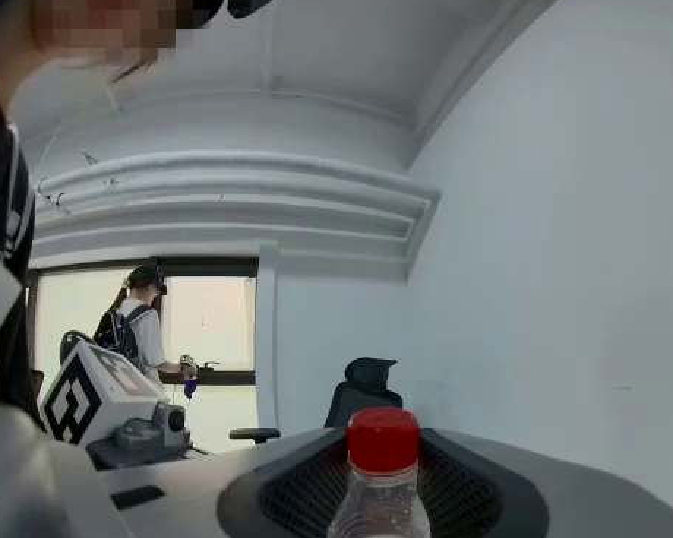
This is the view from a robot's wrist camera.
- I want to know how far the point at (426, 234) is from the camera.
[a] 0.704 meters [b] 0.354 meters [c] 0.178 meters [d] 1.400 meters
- [d] 1.400 meters
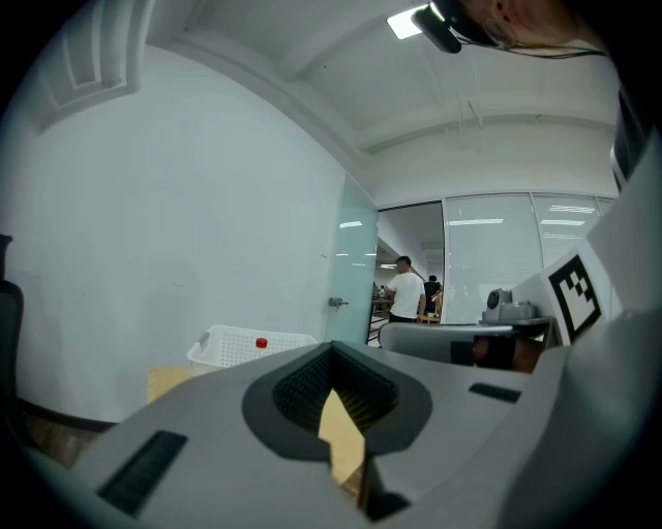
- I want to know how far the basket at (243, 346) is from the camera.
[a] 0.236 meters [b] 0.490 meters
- [b] 0.490 meters
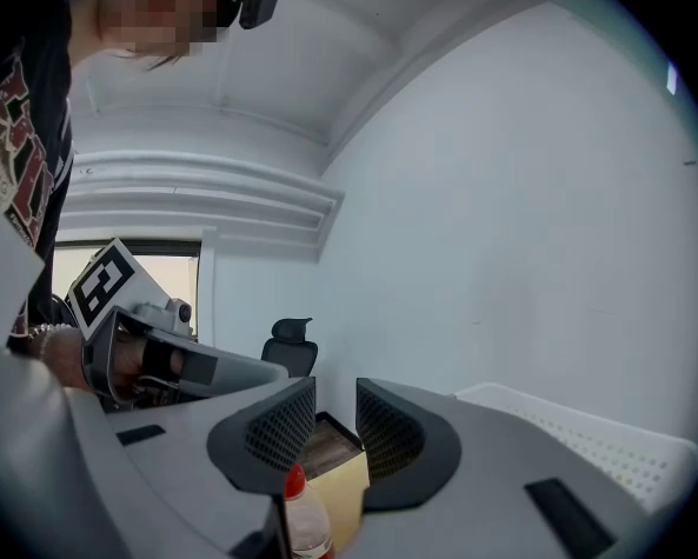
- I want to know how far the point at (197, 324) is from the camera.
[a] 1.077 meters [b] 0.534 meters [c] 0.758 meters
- [a] 1.077 meters
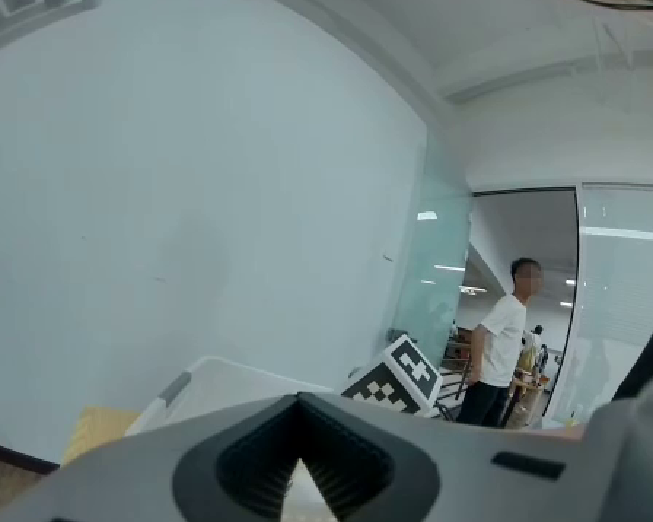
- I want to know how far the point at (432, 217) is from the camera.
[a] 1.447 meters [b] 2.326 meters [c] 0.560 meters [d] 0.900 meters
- [a] 1.447 meters
